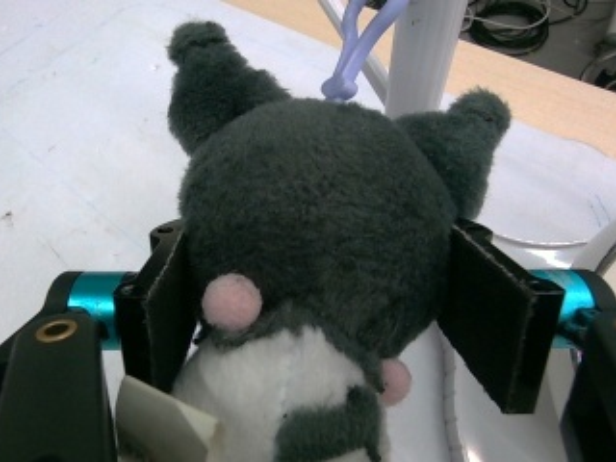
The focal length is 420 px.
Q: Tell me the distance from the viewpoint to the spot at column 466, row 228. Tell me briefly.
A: The depth is 0.094 m.
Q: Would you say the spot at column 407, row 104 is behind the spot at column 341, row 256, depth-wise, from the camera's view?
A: Yes
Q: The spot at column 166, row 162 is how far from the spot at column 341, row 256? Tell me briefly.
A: About 0.223 m apart.
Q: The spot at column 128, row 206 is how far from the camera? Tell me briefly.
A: It's roughly 0.252 m from the lens.
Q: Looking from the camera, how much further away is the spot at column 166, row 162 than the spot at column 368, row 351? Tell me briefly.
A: The gap is 0.191 m.
